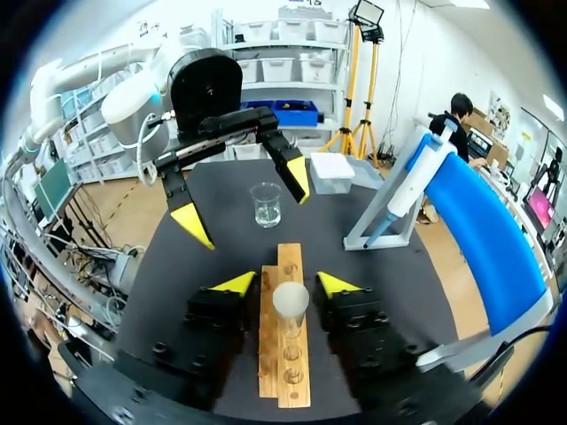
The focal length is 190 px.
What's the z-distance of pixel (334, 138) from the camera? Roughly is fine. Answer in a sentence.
That's 167 centimetres.

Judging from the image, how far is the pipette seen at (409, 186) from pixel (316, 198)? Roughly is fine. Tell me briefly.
Around 32 centimetres.

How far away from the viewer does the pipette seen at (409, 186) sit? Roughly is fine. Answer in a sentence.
It's roughly 19 centimetres from the lens.

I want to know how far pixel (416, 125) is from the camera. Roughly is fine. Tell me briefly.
Somewhere near 175 centimetres.

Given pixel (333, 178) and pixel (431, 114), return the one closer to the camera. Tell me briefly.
Pixel (333, 178), I think.

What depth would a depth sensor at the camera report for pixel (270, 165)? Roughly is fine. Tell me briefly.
Depth: 64 centimetres.

